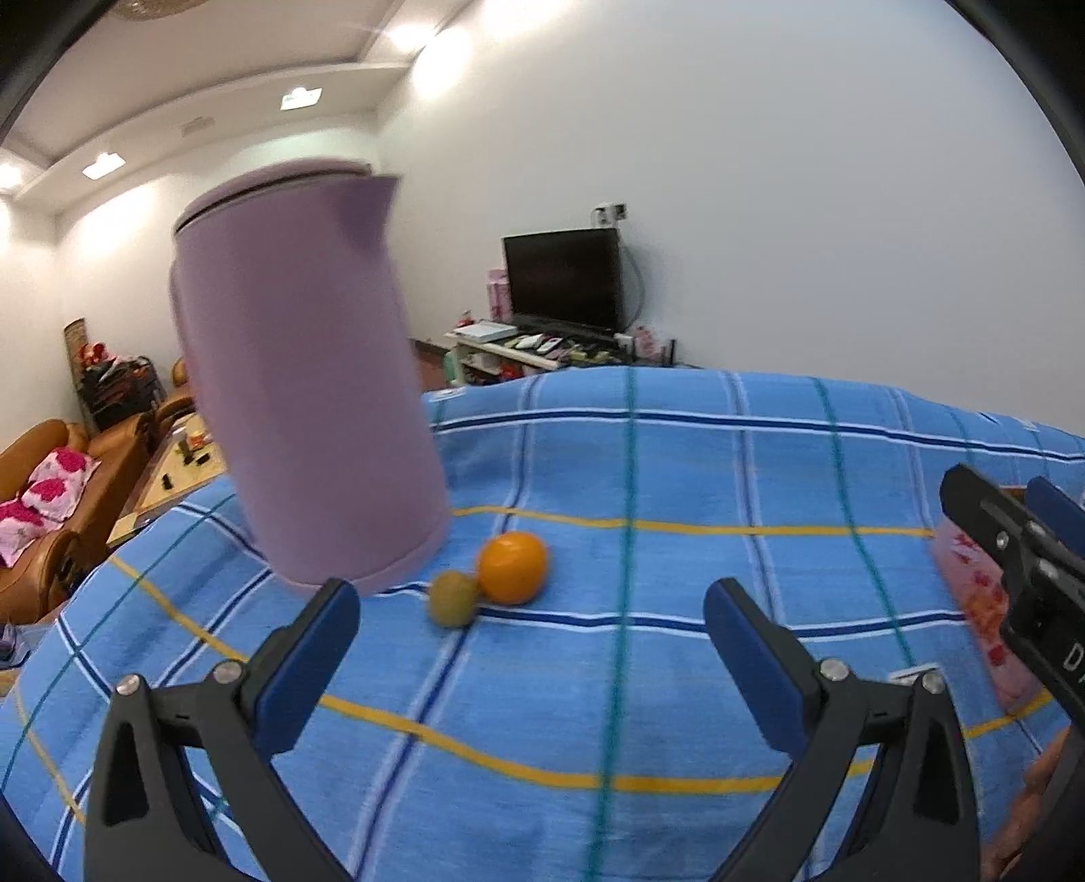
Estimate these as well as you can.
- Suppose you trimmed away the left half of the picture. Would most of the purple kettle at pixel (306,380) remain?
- no
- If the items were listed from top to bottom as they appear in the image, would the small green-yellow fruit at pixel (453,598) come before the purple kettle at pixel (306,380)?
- no
